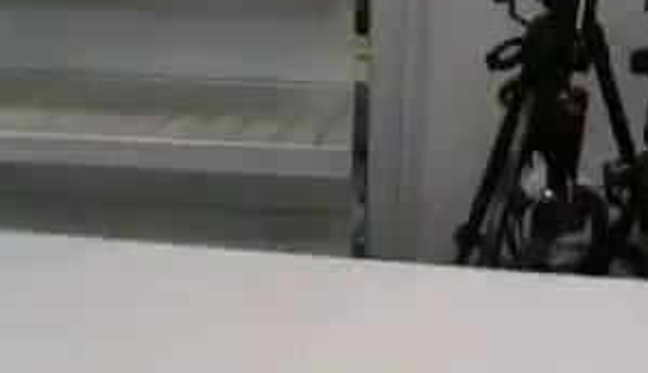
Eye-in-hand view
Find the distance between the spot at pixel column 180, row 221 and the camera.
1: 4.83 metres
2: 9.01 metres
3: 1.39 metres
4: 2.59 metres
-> 3
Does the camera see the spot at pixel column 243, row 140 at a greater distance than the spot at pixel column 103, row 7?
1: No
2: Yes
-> 1
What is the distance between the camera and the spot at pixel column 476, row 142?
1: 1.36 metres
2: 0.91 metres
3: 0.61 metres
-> 1
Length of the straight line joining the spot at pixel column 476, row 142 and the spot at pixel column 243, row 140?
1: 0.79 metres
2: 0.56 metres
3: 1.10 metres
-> 2
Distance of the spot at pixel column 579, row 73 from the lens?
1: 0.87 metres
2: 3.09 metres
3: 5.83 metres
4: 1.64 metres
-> 1
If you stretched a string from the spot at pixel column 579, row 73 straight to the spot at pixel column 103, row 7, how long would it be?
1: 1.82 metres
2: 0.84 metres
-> 2
